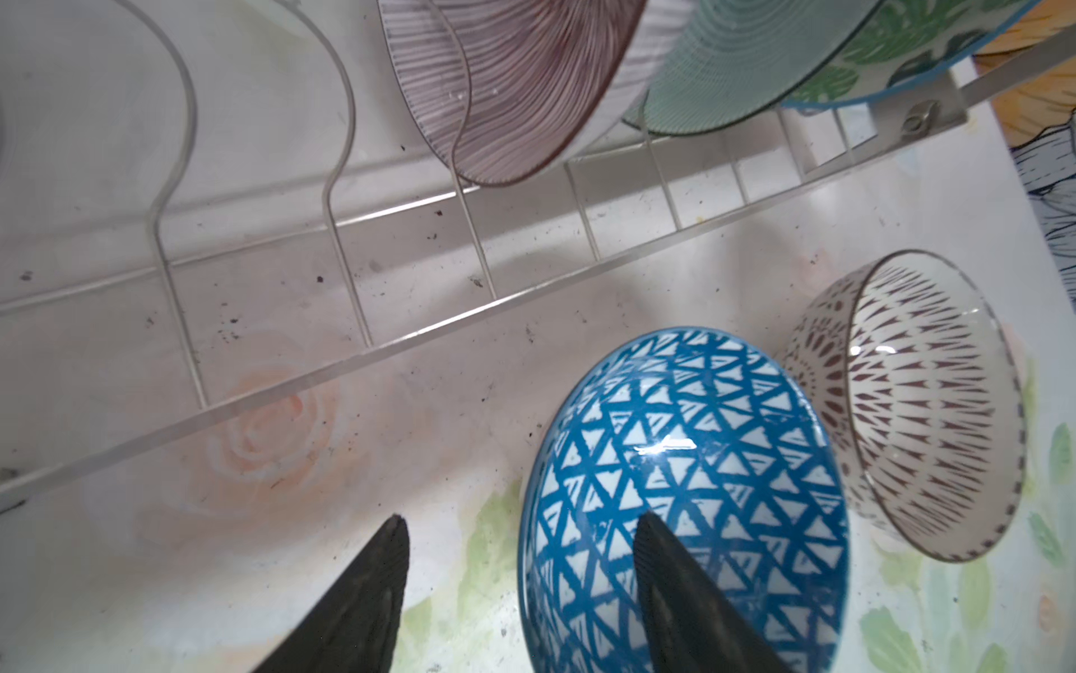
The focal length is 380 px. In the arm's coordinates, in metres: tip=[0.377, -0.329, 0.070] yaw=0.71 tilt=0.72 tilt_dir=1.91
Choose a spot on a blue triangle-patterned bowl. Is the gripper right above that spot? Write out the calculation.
Blue triangle-patterned bowl: at (687, 495)
Going straight down, the gripper lands at: (521, 542)
Error right in the picture ≈ 0.087 m
Error up in the picture ≈ -0.003 m
Picture right, in the arm's axes = (cos(yaw), sin(yaw)) = (cos(0.71), sin(0.71)) = (0.758, 0.652)
Picture up, in the arm's axes = (-sin(yaw), cos(yaw)) = (-0.652, 0.758)
Move = error right × picture right + error up × picture up = 0.087 × (0.758, 0.652) + (-0.003) × (-0.652, 0.758) = (0.068, 0.054) m
Target = tip + move = (0.377, -0.329) + (0.068, 0.054) = (0.445, -0.275) m
Length of the move = √(0.068² + 0.054²) = 0.087 m
Lined up (within 0.02 m)? 0.087 ≥ 0.02, so no
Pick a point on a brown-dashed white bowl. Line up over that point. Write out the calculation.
Brown-dashed white bowl: at (908, 401)
Going straight down, the gripper lands at: (521, 542)
Error right in the picture ≈ 0.215 m
Error up in the picture ≈ 0.033 m
Picture right, in the arm's axes = (cos(yaw), sin(yaw)) = (cos(0.71), sin(0.71)) = (0.758, 0.652)
Picture up, in the arm's axes = (-sin(yaw), cos(yaw)) = (-0.652, 0.758)
Move = error right × picture right + error up × picture up = 0.215 × (0.758, 0.652) + 0.033 × (-0.652, 0.758) = (0.141, 0.165) m
Target = tip + move = (0.377, -0.329) + (0.141, 0.165) = (0.518, -0.164) m
Length of the move = √(0.141² + 0.165²) = 0.217 m
Lined up before moving (within 0.02 m)? 0.217 ≥ 0.02, so no
